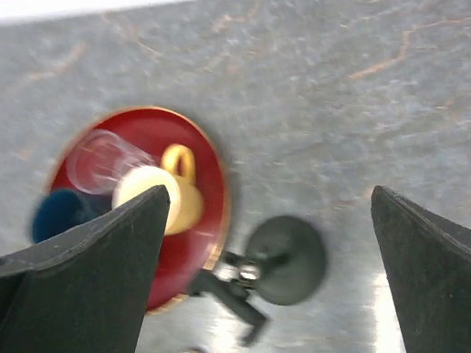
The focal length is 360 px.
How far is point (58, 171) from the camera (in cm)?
55.4
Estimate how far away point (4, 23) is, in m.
0.696
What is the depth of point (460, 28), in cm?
50.2
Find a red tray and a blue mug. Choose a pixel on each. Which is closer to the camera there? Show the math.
Red tray: at (152, 128), depth ≈ 55.9 cm
Blue mug: at (66, 209), depth ≈ 48.7 cm
Comparison: 48.7 < 55.9
Answer: blue mug
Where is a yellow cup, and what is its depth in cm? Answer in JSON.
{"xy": [175, 157], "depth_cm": 43.8}
